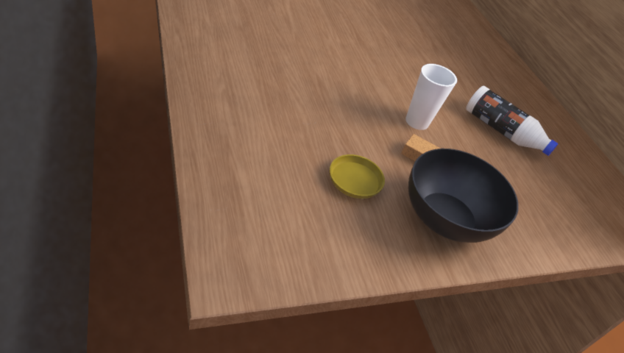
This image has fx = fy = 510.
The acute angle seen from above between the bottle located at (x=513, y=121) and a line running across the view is 44 deg.
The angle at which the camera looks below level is 44 deg.
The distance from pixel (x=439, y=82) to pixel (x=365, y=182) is 27.3 cm.
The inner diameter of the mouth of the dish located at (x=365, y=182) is 9.0 cm.
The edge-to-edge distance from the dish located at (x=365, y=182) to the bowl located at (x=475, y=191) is 4.2 cm.
